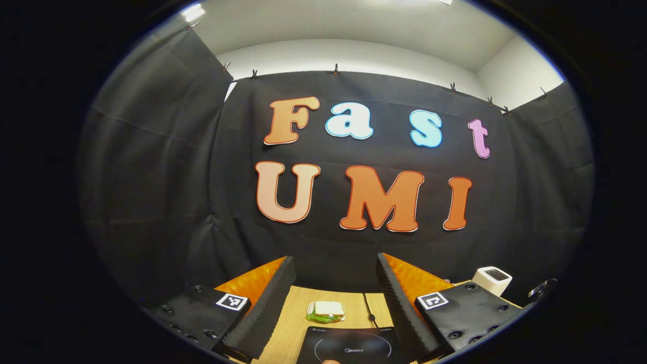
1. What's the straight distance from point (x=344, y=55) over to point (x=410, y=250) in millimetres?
about 1536 mm
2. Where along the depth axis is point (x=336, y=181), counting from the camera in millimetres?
about 750 mm
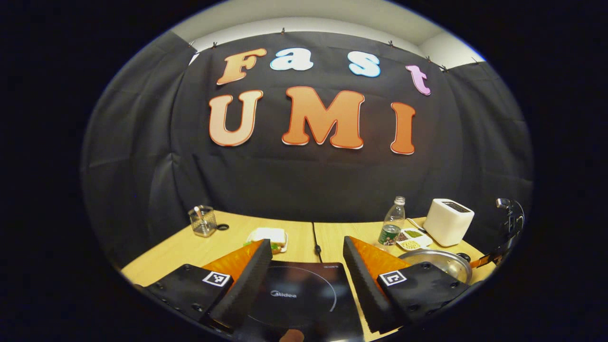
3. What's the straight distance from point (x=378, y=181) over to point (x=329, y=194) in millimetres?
about 241 mm
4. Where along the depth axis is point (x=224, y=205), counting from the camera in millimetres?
about 740 mm
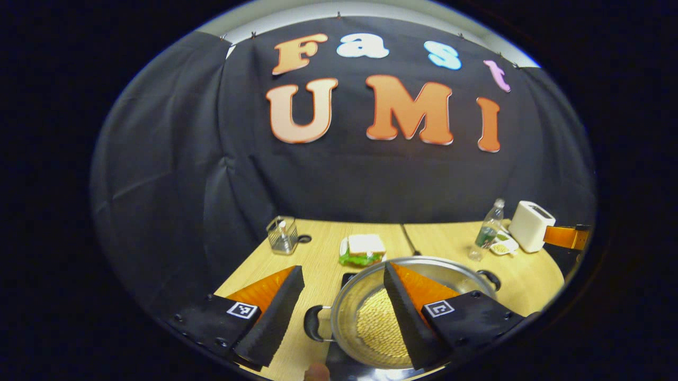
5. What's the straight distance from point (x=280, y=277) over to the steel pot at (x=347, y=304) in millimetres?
about 162 mm
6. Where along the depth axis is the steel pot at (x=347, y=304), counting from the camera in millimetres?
about 204 mm
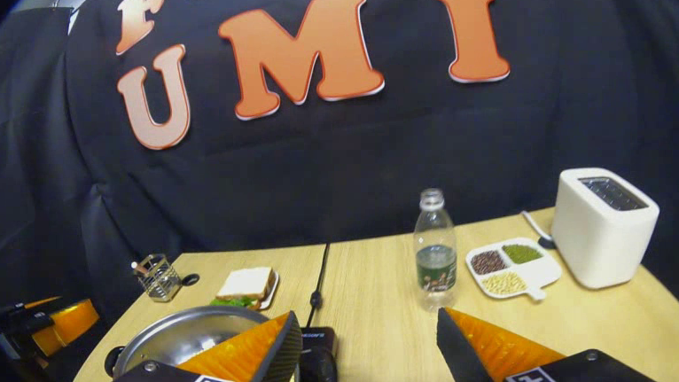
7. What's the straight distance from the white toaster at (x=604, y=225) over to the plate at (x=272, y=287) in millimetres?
about 595 mm
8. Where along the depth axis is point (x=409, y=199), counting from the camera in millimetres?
about 709 mm
